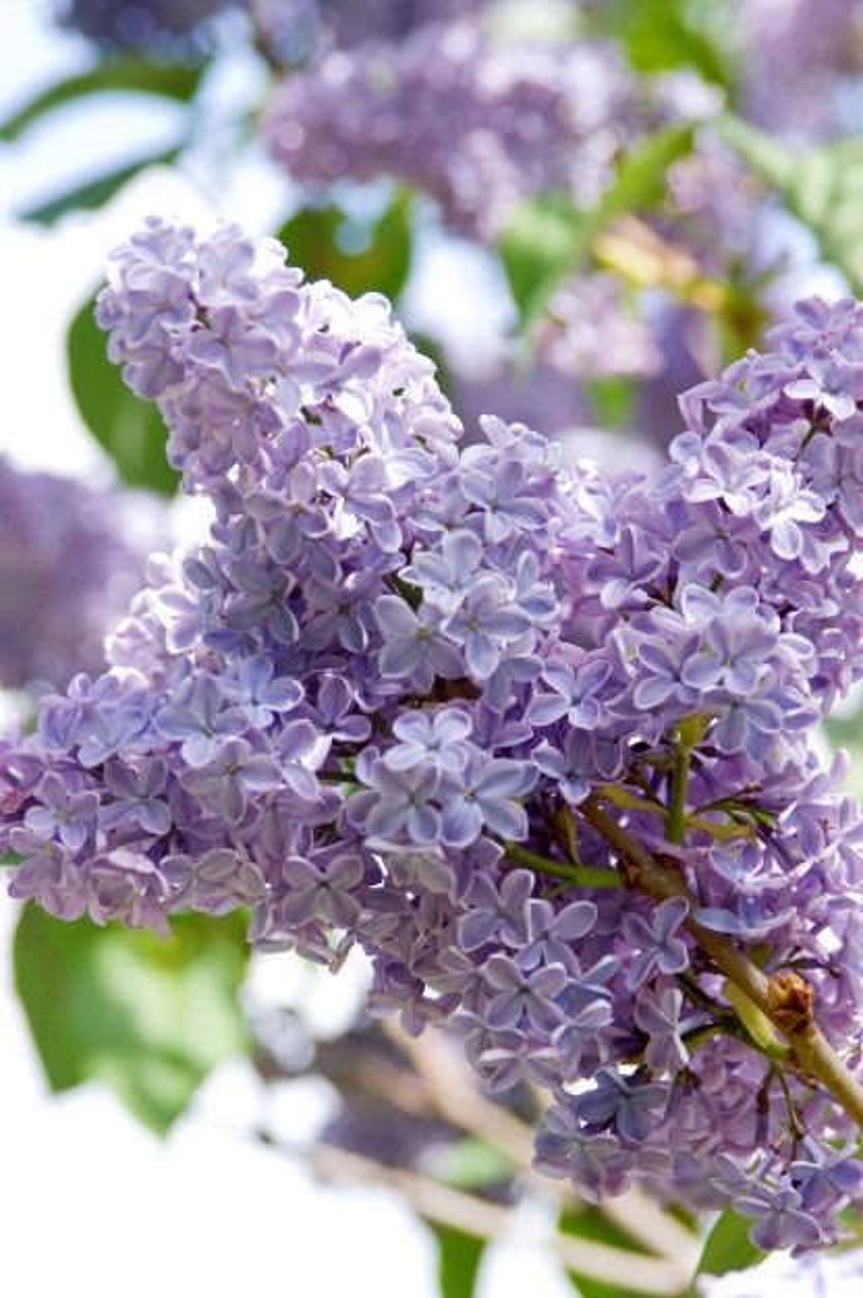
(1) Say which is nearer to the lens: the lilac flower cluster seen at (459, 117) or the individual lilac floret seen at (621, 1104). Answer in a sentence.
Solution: Comparing the lilac flower cluster seen at (459, 117) with the individual lilac floret seen at (621, 1104), the nearer to the camera is the individual lilac floret.
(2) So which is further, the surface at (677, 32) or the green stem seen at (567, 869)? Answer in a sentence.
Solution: Of the surface at (677, 32) and the green stem seen at (567, 869), the one with the larger depth is the surface at (677, 32).
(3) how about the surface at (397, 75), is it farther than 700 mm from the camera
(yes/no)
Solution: Yes
